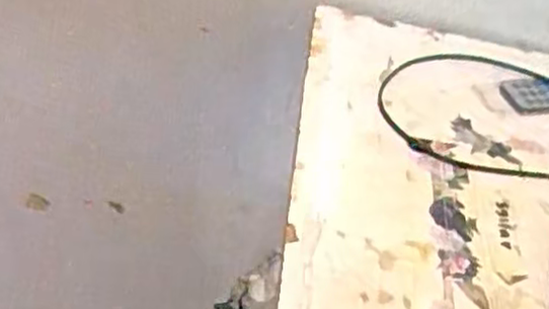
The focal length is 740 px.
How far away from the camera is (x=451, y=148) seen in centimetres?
54.5

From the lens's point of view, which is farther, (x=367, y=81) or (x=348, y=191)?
(x=367, y=81)

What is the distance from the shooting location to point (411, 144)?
0.54 m

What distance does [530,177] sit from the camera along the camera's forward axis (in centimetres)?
52.8

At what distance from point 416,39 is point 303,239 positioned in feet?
0.83

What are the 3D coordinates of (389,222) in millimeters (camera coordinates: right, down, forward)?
(75, 44, 478)

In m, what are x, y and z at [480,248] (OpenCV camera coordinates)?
(0.134, 0.061, 0.476)

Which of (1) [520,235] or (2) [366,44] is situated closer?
(1) [520,235]

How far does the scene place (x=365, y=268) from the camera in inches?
17.67

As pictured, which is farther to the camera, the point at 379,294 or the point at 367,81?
the point at 367,81

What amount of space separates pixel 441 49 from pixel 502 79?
2.33 inches

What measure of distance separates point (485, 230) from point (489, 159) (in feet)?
0.24

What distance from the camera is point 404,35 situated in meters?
0.63

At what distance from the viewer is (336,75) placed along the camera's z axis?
22.94 inches

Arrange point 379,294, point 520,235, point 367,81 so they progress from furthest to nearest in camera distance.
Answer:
point 367,81 → point 520,235 → point 379,294

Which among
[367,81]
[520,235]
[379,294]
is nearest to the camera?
[379,294]

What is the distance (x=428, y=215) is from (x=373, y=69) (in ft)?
0.51

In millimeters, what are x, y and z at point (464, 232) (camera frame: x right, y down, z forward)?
(126, 52, 485)

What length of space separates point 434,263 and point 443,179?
8.0cm

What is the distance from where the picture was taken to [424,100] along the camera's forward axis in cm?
57.6

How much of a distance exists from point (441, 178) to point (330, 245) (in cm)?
11.0

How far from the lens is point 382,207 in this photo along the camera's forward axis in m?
0.49

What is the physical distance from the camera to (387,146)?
1.760 feet
